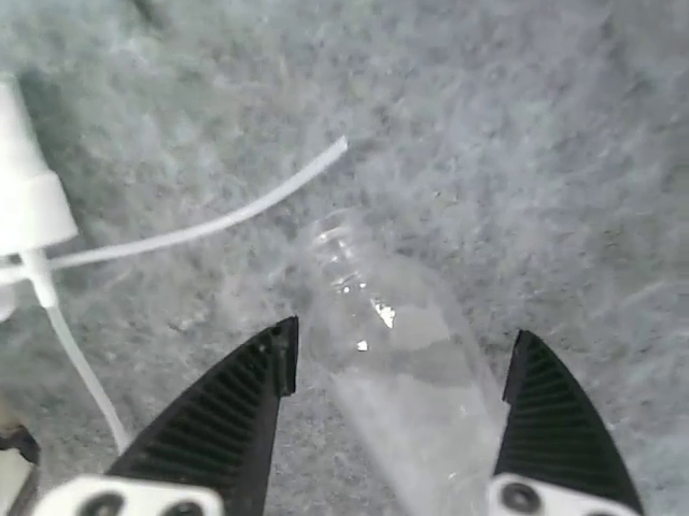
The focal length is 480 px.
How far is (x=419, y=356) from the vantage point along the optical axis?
16.5 centimetres

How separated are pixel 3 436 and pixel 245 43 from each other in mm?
156

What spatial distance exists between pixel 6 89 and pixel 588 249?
165 mm

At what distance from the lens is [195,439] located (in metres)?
0.091

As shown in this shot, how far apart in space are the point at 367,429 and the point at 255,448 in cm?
8.9

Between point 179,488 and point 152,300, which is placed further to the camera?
point 152,300

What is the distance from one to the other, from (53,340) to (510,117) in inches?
6.19

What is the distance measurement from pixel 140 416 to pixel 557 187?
0.517 feet

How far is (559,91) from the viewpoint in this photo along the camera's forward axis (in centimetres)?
13.2

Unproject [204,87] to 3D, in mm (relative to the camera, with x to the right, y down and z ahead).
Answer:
(-40, -46, 130)

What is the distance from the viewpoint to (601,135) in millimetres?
137

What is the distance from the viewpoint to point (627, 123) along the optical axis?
0.445ft

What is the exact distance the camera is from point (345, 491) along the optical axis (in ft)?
0.622

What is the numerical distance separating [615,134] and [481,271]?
0.175 ft

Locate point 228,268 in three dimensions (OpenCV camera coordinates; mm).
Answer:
(-39, 3, 150)

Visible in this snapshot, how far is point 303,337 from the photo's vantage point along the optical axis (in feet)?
0.527

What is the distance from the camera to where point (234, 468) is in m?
0.087

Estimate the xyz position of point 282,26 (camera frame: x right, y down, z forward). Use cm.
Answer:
(-1.8, -6.0, 12.4)

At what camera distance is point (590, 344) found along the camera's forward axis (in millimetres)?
164

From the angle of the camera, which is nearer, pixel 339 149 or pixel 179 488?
pixel 179 488
